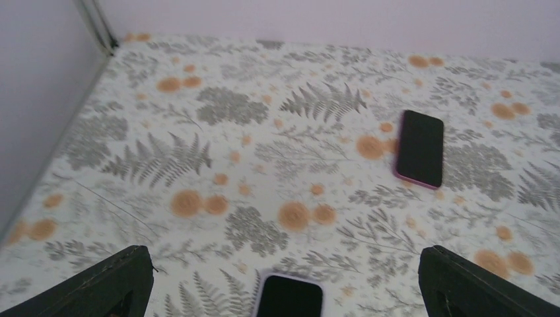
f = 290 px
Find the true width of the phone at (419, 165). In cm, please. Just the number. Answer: 7.1
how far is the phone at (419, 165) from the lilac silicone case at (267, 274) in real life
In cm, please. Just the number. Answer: 27.4
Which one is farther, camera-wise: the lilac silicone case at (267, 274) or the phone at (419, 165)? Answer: phone
